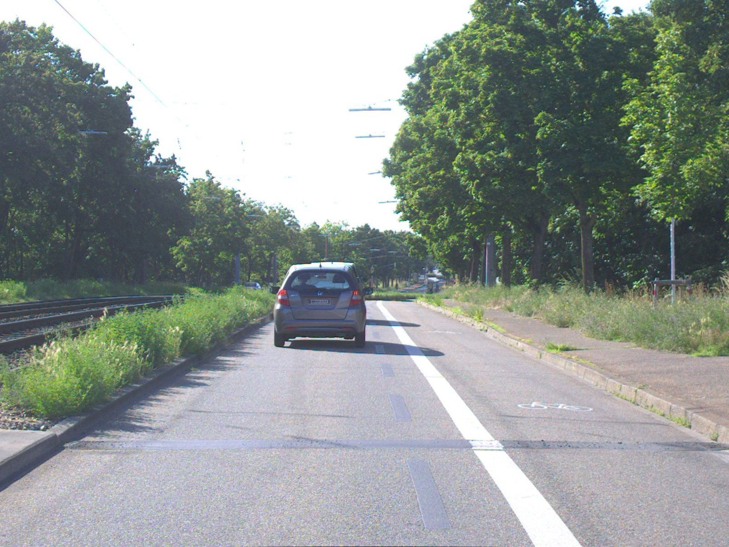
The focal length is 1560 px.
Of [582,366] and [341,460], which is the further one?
[582,366]

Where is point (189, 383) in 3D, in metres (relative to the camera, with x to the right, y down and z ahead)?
(-2.13, 1.32, 18.96)

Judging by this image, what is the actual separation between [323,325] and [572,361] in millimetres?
4820

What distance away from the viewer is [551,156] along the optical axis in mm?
41190

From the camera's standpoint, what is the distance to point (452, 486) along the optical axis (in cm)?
1047

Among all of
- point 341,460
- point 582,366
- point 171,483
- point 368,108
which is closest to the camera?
point 171,483

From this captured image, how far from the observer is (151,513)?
919cm

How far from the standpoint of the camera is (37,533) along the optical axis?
862 cm

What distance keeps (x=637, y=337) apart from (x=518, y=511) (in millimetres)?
17962

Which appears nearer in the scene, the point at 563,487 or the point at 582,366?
the point at 563,487

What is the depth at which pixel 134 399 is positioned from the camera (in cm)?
1578

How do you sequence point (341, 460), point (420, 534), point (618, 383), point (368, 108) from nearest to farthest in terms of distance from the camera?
point (420, 534) → point (341, 460) → point (618, 383) → point (368, 108)

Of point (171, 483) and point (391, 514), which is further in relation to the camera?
point (171, 483)

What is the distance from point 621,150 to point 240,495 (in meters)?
30.8

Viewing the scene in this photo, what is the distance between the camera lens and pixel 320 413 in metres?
15.4

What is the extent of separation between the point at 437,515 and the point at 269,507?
3.49ft

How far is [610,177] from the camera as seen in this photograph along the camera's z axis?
4215cm

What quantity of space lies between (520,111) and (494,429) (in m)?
28.0

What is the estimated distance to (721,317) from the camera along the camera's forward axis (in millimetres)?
24947

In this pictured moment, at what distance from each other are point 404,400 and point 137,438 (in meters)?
4.57

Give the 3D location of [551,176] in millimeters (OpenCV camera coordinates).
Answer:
(5128, -2638, 42775)

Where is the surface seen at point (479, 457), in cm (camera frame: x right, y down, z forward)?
(89, 142, 1216)

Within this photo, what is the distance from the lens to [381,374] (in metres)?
21.1
